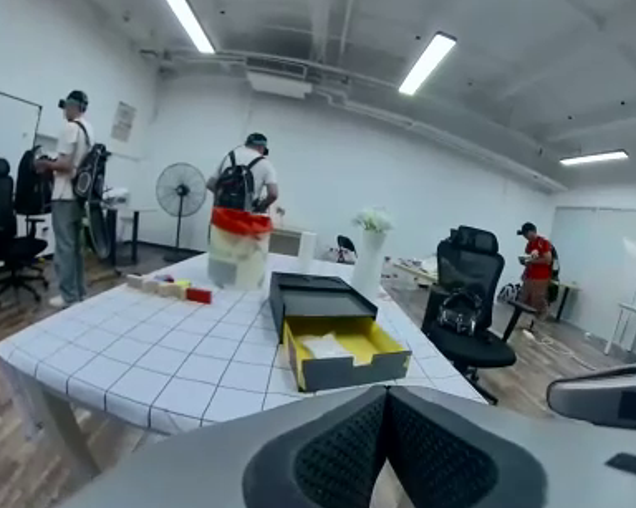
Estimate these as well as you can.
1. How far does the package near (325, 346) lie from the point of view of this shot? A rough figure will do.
0.46 m, roughly.
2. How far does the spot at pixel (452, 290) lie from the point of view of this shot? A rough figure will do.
1.51 m, roughly.
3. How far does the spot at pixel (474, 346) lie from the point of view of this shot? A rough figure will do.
1.17 m, roughly.
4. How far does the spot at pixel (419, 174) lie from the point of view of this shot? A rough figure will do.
4.02 m, roughly.
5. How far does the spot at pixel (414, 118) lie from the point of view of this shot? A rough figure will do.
3.70 m, roughly.
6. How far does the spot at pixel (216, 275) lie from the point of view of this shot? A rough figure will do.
0.74 m, roughly.
